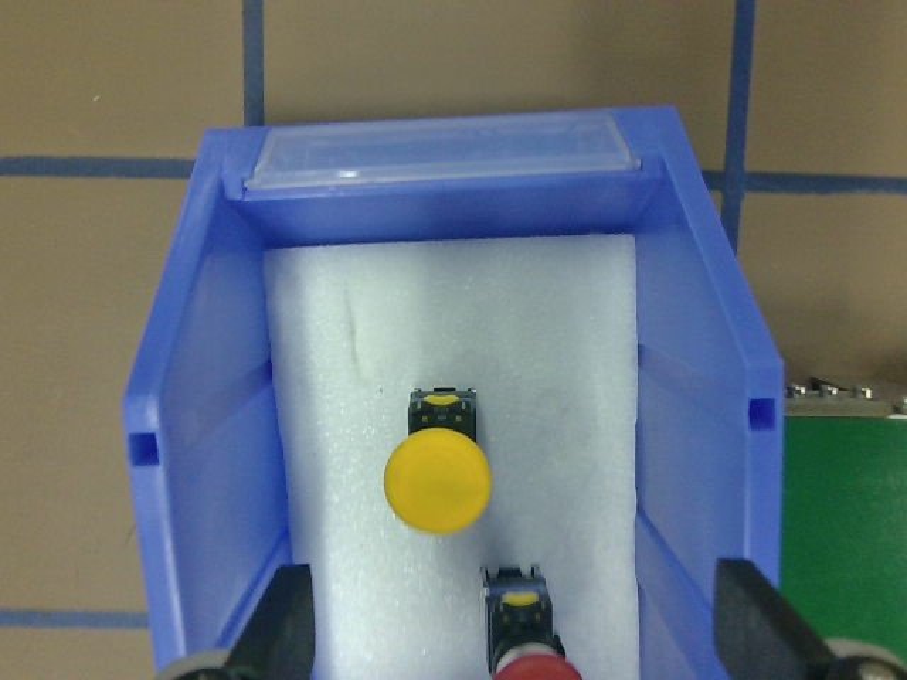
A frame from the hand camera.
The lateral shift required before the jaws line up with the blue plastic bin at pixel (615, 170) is five centimetres right.
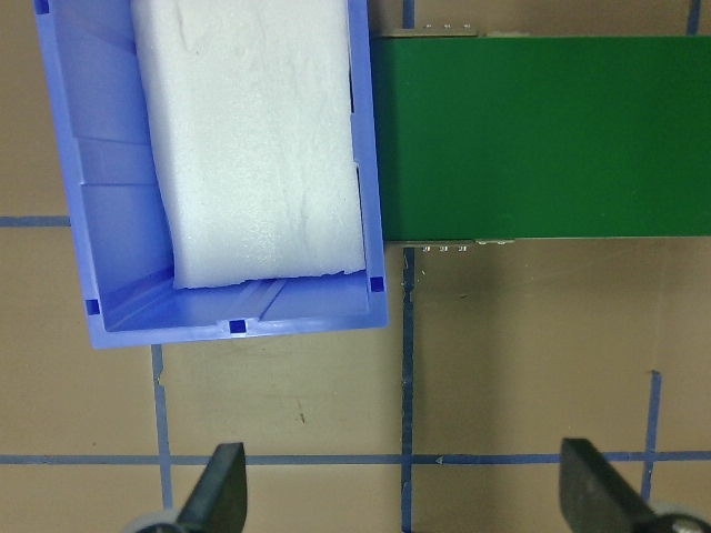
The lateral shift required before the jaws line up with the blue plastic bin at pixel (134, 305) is eighteen centimetres left.
